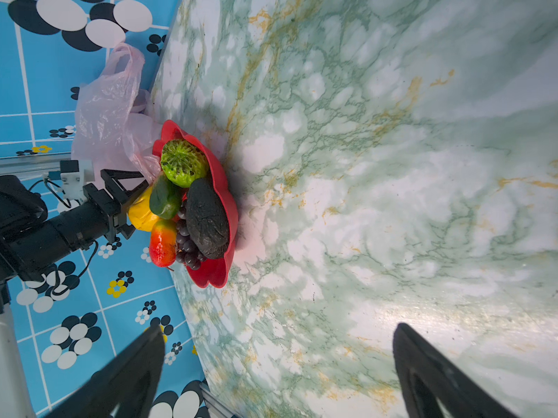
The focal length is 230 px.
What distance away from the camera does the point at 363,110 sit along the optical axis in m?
0.193

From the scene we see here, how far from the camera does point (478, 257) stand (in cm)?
16.4

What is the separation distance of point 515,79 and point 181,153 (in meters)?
0.317

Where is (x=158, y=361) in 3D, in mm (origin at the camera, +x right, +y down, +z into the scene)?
(-48, 57, 92)

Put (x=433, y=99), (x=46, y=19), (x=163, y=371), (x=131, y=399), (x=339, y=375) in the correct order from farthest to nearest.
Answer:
(x=163, y=371)
(x=46, y=19)
(x=339, y=375)
(x=433, y=99)
(x=131, y=399)

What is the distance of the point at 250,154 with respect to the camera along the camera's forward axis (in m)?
0.298

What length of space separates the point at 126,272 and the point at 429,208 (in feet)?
2.537

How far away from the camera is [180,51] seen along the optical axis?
0.355 metres

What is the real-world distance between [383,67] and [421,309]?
18.2cm

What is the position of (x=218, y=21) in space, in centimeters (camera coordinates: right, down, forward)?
(-7.6, -21.8, 28.3)

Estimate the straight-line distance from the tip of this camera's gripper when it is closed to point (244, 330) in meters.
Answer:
0.357

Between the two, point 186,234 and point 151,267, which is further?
point 151,267

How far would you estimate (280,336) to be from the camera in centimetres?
34.3

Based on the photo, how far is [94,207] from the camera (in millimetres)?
369

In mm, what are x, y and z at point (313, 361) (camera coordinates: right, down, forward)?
(44, 184, 308)

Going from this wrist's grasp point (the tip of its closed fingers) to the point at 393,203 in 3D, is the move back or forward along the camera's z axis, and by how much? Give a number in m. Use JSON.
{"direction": "forward", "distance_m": 0.098}

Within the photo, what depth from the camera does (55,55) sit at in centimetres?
38.7

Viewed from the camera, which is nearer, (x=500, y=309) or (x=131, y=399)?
(x=131, y=399)

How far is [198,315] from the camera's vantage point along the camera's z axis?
57.4cm

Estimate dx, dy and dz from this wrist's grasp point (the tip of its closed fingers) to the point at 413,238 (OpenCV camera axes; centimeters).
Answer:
(10.9, -2.7, 9.3)

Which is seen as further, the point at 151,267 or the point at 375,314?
the point at 151,267

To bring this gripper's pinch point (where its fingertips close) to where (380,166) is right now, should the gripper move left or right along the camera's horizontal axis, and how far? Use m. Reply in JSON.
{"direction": "right", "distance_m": 0.085}

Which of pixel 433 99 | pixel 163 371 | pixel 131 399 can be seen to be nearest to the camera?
pixel 131 399

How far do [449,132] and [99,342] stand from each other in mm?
830

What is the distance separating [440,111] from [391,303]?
15.2 cm

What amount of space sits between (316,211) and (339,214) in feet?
0.086

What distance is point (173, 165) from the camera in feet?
1.016
